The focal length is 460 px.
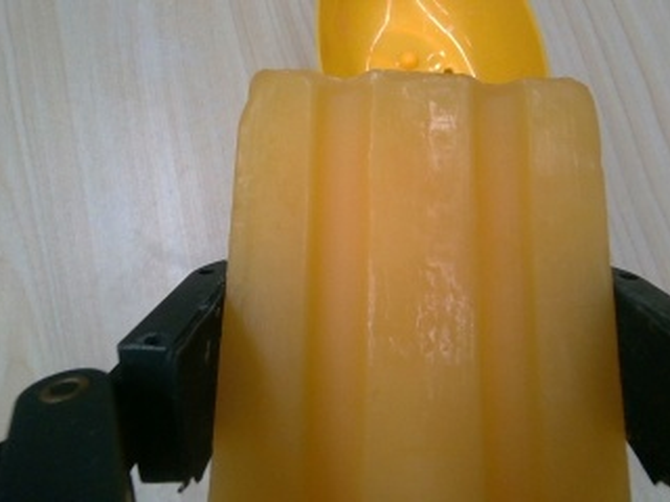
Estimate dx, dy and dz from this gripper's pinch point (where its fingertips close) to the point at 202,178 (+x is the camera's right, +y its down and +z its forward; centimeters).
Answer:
(-7.5, -3.9, 9.7)

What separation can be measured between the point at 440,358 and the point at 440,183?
29mm

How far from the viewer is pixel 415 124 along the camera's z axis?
7.9 centimetres

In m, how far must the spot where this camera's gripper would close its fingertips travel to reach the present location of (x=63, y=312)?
0.16

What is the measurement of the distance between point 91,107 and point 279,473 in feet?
0.68

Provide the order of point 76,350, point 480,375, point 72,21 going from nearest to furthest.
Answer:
1. point 480,375
2. point 76,350
3. point 72,21

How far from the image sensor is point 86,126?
218 mm

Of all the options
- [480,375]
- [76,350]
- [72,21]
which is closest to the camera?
[480,375]

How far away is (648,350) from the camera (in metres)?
0.07

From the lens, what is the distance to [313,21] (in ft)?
0.73

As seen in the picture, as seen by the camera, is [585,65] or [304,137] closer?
[304,137]

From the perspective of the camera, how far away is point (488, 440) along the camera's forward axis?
7.1cm

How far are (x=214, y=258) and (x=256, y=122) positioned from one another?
127 mm

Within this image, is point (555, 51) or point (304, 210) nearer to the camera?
point (304, 210)

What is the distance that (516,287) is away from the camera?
0.245ft

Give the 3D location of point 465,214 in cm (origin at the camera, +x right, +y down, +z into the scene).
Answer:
(2.2, -0.6, 7.6)

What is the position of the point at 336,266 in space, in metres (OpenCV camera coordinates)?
(0.000, 0.003, 0.077)

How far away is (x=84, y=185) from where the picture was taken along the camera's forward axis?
0.21 metres

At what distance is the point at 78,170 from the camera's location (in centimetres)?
21.3

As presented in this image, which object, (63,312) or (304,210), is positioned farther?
(63,312)

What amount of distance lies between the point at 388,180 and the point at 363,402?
0.04 metres

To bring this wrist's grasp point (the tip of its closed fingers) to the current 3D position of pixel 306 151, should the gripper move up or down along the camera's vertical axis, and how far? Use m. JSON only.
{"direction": "up", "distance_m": 0.024}

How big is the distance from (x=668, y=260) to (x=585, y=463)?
162mm

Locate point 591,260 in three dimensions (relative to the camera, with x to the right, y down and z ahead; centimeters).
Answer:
(4.4, 0.2, 7.5)

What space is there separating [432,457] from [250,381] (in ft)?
0.10

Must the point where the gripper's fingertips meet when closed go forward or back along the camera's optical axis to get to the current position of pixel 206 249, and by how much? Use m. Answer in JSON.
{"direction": "forward", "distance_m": 0.090}

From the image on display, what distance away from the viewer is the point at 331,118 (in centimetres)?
8.2
